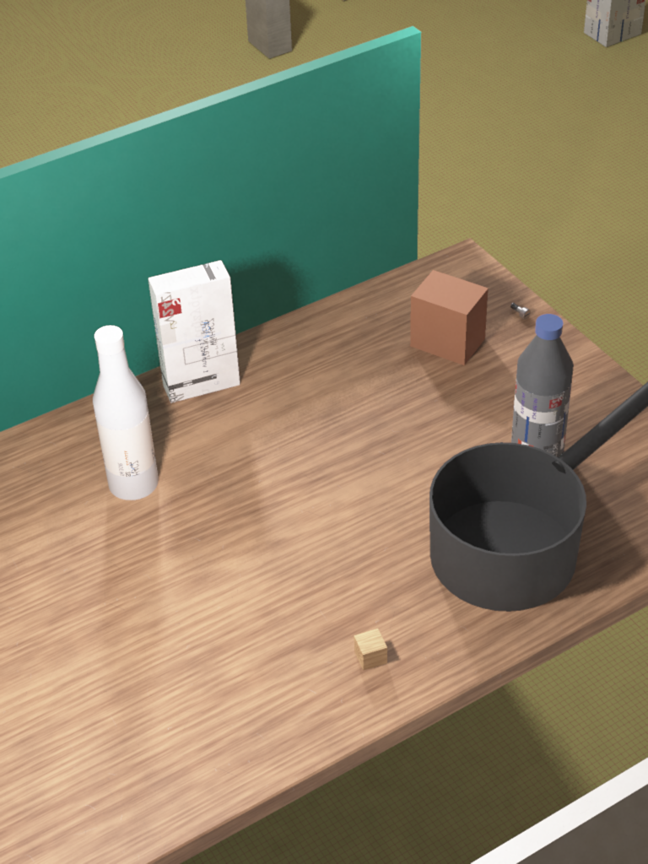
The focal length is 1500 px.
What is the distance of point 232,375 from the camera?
1.903 metres

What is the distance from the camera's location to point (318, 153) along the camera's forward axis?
6.826ft

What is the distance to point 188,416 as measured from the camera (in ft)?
6.170

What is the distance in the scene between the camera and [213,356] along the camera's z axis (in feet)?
6.142

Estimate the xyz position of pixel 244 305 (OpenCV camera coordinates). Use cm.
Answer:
(-11.6, -18.3, 217.7)

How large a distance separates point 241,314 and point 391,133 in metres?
0.336

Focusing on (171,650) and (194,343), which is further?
(194,343)

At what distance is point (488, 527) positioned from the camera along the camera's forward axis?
1725 mm

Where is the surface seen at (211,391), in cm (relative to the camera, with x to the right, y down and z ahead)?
(-14.3, -5.2, 190.9)

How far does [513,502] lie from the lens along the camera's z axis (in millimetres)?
1753

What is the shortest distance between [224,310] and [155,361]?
34.3cm

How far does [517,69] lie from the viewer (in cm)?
398.9

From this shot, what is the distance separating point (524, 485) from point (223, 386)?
1.376ft

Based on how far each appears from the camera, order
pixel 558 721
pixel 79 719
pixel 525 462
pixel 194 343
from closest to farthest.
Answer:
pixel 79 719 < pixel 525 462 < pixel 194 343 < pixel 558 721

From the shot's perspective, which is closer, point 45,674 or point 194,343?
point 45,674

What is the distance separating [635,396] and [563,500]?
145 mm

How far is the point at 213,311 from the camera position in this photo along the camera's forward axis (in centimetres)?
182.5
